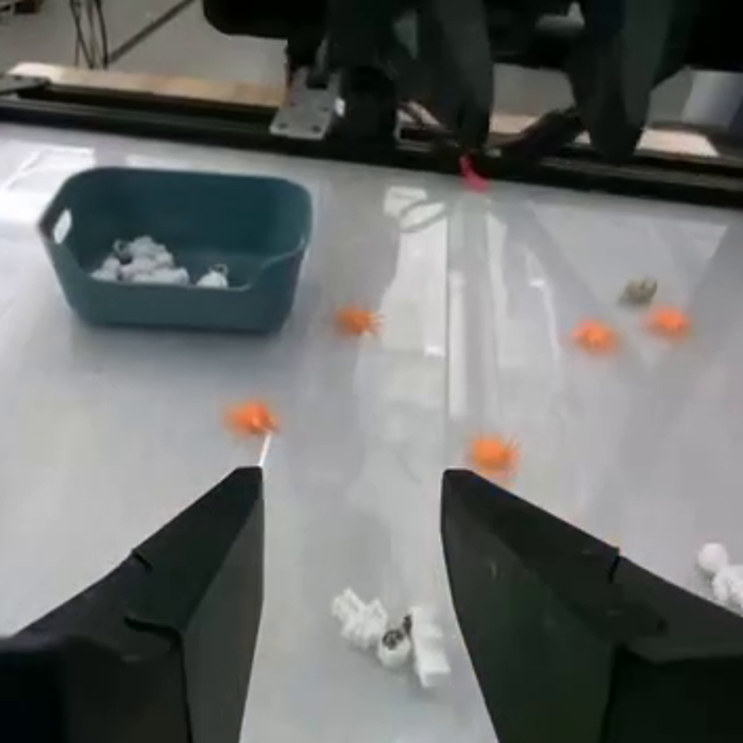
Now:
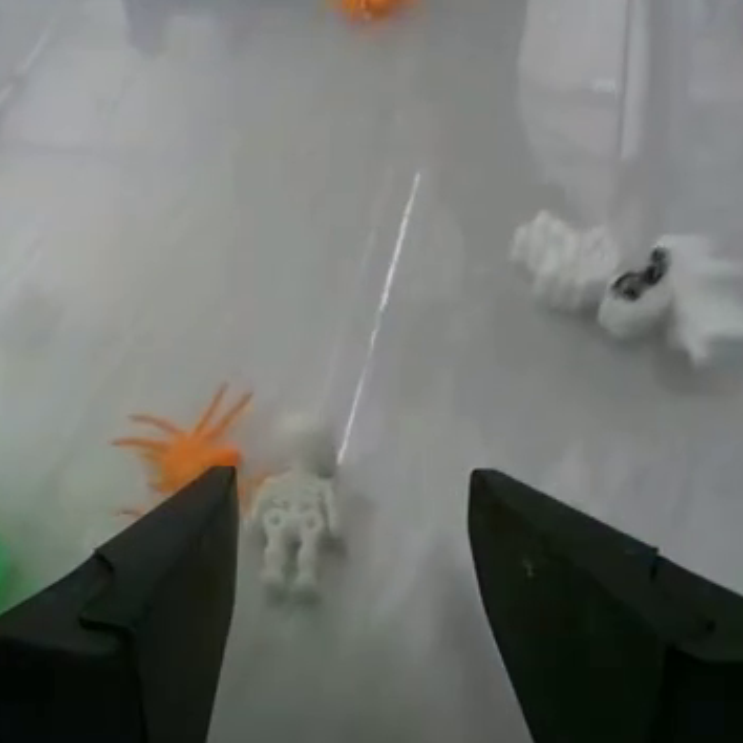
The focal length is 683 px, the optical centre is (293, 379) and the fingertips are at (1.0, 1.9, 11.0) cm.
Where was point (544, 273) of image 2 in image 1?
[347, 627]
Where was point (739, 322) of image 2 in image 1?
[441, 666]
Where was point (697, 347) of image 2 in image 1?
[423, 677]
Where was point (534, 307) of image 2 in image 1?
[342, 645]
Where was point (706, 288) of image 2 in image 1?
[427, 646]
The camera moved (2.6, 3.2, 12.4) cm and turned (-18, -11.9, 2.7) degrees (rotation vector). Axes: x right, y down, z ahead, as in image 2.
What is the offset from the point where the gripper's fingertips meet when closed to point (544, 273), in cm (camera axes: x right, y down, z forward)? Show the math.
Same point in image 1: (347, 627)
Lens distortion: small
With the camera's turn undone = (347, 627) rotated by (18, 11.9, -2.7) degrees = (494, 401)
Disparity in y = 401 - 273 = 128 px
Pixels from centre = 401 - 379 = 22 px
Depth = (focal length * move down - pixels from centre * move ahead) / disparity = (683 * 3.2 - 22 * 12.4) / 128 = (2185.6 - 272.8) / 128 = 1912.8 / 128 = 14.9 cm
Right of the camera = (x - centre x) * depth / focal length = (544 - 293) * 14.9 / 683 = 5.5 cm
Down from the camera = (y - centre y) * depth / focal length = (273 - 379) * 14.9 / 683 = -2.3 cm
Offset = (right, down, depth) - fingertips = (5.5, -2.3, 14.9) - (1.0, 1.9, 11.0) = (4.5, -4.2, 3.9) cm
Between the fingers? no
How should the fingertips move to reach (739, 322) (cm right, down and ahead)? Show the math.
Same point in image 1: (441, 666)
Lens distortion: small
With the camera's turn undone = (441, 666) rotated by (18, 11.9, -2.7) degrees = (590, 436)
Disparity in x = 590 - 739 = -149 px
Pixels from centre = 590 - 293 = 297 px
Depth = (focal length * move right - pixels from centre * move ahead) / disparity = (683 * 2.6 - 297 * 12.4) / (-149) = (1775.8 - 3682.8) / (-149) = -1907 / (-149) = 12.8 cm
Right of the camera = (x - centre x) * depth / focal length = (739 - 293) * 12.8 / 683 = 8.4 cm
Down from the camera = (y - centre y) * depth / focal length = (322 - 379) * 12.8 / 683 = -1.1 cm
Offset = (right, down, depth) - fingertips = (8.4, -1.1, 12.8) - (1.0, 1.9, 11.0) = (7.4, -3.0, 1.8) cm
Between the fingers? no
